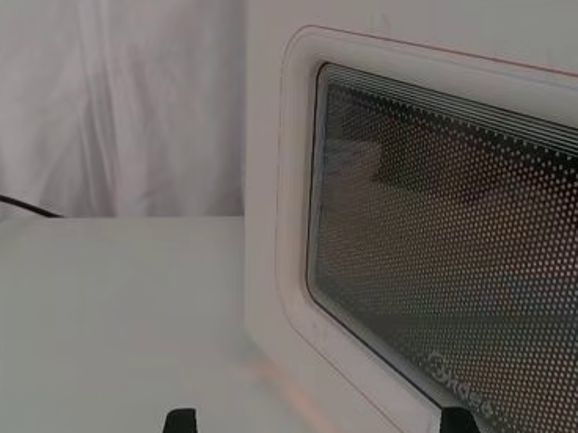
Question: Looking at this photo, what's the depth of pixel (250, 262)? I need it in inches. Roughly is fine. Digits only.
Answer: 15

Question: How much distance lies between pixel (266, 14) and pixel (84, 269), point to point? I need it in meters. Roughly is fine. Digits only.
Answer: 0.29

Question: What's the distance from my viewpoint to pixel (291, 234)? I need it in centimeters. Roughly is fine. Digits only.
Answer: 34

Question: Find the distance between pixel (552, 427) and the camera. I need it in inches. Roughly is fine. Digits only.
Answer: 8

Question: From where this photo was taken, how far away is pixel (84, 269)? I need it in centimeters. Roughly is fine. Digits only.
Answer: 51

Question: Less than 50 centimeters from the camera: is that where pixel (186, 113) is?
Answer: no

